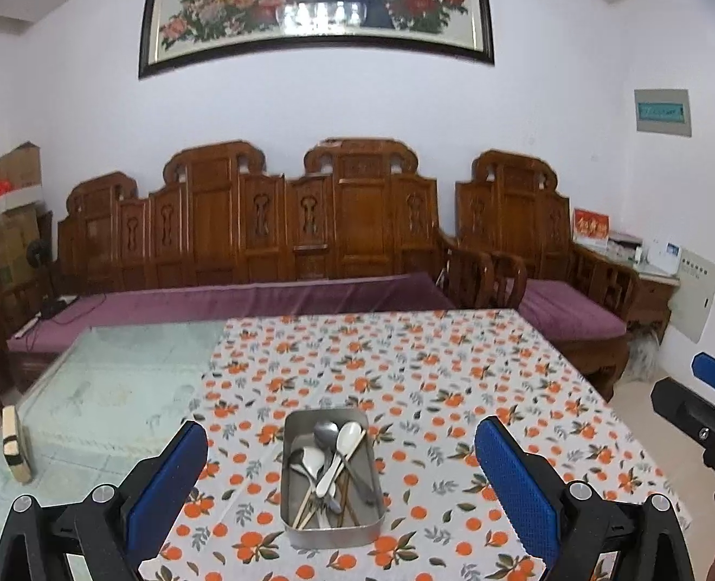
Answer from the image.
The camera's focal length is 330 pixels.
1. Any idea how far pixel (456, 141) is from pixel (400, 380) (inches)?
51.6 in.
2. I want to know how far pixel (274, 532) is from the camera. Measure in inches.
12.8 in.
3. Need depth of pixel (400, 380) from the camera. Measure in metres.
0.641 m.
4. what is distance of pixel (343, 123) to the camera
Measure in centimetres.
143.2 cm.
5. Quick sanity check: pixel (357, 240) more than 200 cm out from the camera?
No.
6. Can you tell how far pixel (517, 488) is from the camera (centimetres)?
7.6 cm.
